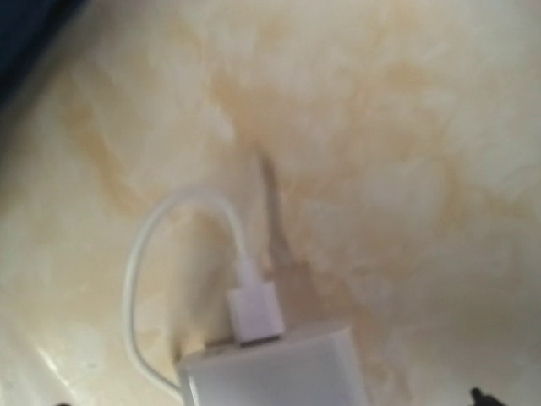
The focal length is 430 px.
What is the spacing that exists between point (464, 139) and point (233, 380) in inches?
4.26

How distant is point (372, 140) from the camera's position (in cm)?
14.2

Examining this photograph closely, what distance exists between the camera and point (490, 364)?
13.0 centimetres

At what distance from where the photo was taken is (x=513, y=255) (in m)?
0.134

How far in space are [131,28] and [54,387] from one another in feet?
0.440

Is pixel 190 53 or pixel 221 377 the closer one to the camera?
pixel 221 377

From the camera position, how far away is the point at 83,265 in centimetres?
14.1

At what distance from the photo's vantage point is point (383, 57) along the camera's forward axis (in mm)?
145

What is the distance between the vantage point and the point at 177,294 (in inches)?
5.45

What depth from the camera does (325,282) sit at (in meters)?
0.137

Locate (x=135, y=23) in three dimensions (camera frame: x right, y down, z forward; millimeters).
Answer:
(-49, -68, 152)

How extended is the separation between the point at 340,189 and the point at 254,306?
0.154 ft

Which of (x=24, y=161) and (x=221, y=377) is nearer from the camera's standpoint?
(x=221, y=377)

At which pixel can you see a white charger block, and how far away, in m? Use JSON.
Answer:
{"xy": [270, 372], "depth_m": 0.112}

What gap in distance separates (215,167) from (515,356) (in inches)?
4.77

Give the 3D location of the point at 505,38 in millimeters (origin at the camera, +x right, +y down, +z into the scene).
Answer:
(90, -62, 144)

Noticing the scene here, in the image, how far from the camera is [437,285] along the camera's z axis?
13.5 cm
